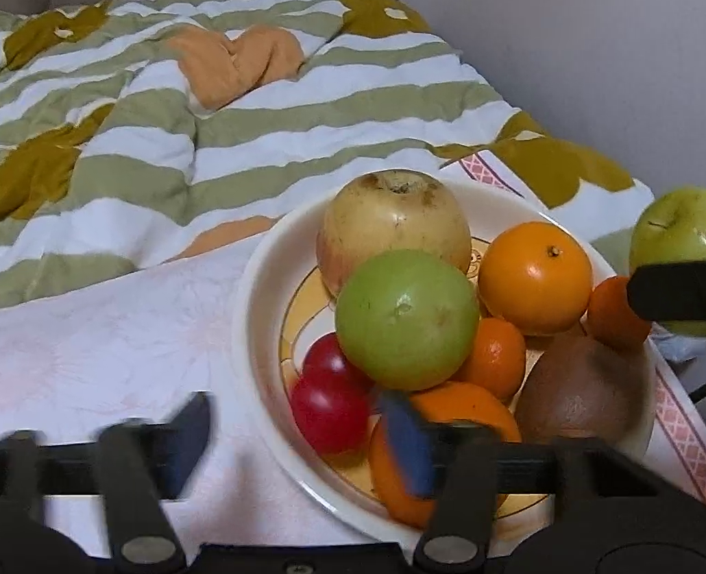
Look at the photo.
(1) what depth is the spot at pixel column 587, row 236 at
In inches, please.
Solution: 18.6 inches
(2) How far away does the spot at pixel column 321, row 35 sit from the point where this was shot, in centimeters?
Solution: 80.8 centimeters
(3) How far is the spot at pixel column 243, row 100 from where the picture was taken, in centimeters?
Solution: 69.5 centimeters
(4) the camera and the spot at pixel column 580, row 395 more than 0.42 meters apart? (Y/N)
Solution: N
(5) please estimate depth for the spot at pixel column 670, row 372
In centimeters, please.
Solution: 24.9 centimeters
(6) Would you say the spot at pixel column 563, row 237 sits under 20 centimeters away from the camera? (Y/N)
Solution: N
